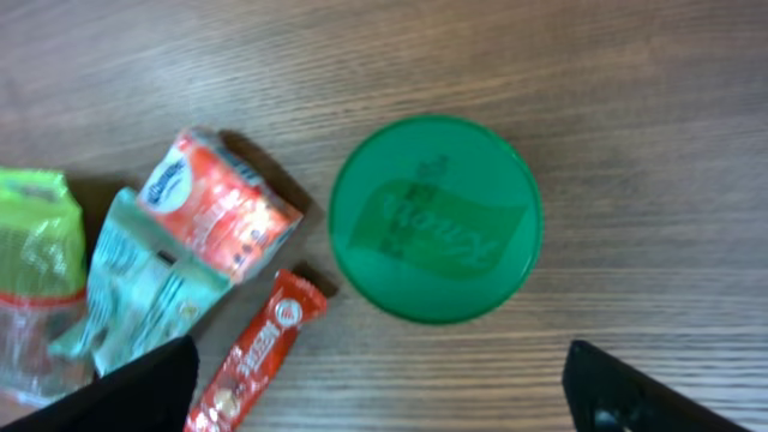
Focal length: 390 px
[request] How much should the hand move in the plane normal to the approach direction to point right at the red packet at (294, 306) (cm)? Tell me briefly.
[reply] It's 4.7 cm left and 6.1 cm down.
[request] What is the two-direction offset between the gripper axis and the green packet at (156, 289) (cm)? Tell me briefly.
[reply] It's 12.0 cm left and 5.1 cm down.
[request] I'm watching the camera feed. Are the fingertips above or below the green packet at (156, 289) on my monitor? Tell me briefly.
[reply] The fingertips appear below the green packet at (156, 289) in the photo.
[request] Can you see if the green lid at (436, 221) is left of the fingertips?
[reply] No
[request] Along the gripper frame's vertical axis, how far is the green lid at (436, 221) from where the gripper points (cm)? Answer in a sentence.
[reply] In the end effector's frame, the green lid at (436, 221)'s up/down displacement from the approach line is 2.2 cm up.
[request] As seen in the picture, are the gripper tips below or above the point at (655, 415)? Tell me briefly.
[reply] In the picture, the gripper tips are above the point at (655, 415).
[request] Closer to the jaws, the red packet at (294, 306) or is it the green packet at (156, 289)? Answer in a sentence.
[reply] Considering the red packet at (294, 306) and the green packet at (156, 289), the one nearest the gripper tips turns out to be the red packet.
